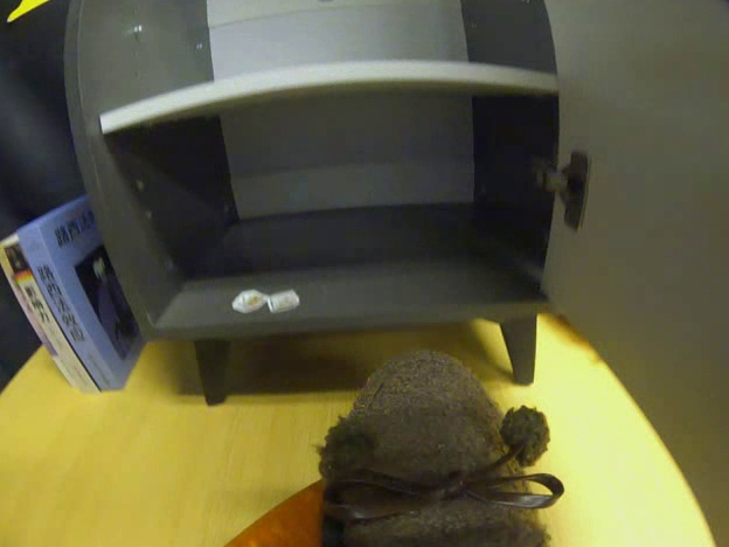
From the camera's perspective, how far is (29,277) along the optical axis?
0.29 m

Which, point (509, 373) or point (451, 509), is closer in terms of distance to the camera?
point (451, 509)

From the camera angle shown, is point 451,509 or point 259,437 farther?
point 259,437

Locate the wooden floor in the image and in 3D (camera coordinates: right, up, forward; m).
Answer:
(101, 489), at (-0.252, -0.221, 0.241)

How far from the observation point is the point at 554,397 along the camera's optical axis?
0.33 meters

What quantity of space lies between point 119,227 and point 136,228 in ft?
0.08

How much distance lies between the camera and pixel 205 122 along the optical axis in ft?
1.37

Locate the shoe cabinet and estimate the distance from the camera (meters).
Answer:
[323, 185], 0.549 meters

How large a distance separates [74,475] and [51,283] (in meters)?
0.23

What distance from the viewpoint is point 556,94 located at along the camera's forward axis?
227 millimetres

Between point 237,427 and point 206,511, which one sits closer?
point 206,511

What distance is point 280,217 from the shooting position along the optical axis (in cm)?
54.1

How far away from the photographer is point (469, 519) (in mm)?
79

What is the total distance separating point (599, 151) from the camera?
192mm

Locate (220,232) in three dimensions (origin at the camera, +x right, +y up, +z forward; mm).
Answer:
(-186, 67, 474)

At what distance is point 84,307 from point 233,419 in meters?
0.22

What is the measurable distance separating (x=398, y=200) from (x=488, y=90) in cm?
29.6

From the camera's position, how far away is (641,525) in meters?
0.17

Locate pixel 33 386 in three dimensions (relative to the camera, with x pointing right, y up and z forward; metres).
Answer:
(-0.501, -0.168, 0.391)
